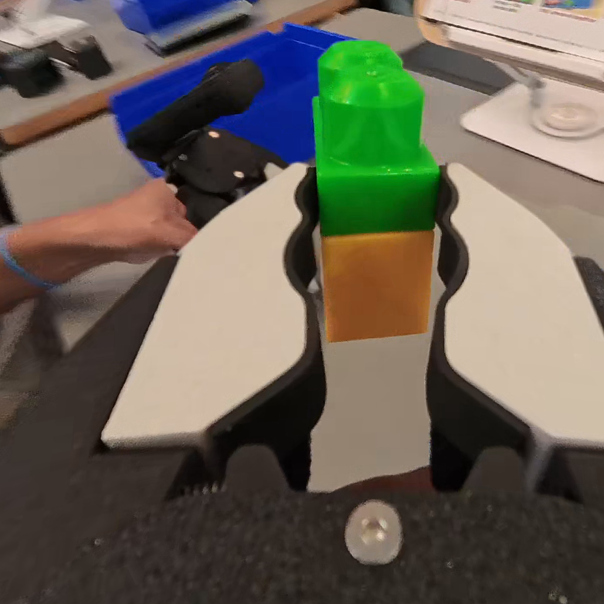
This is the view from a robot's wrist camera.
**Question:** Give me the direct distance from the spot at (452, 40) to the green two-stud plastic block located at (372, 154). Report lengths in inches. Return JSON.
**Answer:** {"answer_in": 16.7}

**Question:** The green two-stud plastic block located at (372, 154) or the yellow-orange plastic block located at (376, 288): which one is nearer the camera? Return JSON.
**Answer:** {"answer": "green two-stud plastic block"}

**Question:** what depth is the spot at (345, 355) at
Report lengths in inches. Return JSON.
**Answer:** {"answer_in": 15.3}

